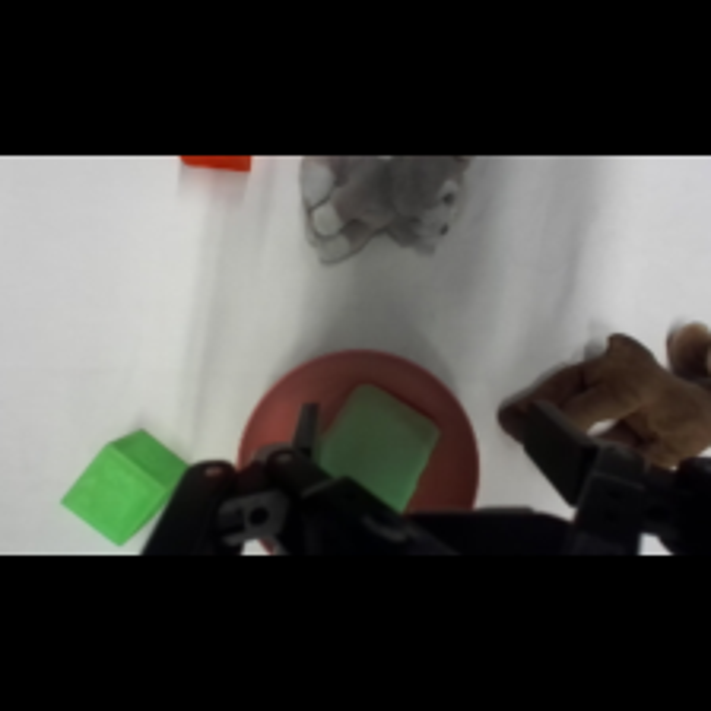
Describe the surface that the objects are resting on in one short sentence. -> The objects are resting on a plain white surface that looks like a cloth.
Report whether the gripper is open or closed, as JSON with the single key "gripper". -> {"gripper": "open"}
At what distance from the camera does the bowl at pixel (452,436) appear? -> about 29.2 cm
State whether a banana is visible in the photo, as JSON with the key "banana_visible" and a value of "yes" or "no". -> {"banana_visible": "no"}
Depth order question: does point (220,474) come after point (268,439) going away from the camera? Answer yes or no. -> no
